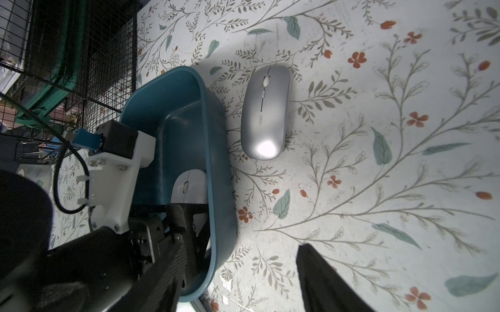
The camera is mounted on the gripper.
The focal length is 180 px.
* **fingertip-to-grey mouse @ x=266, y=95 displacement:** right: 27 millimeters, up: 52 millimeters and forward: 150 millimeters
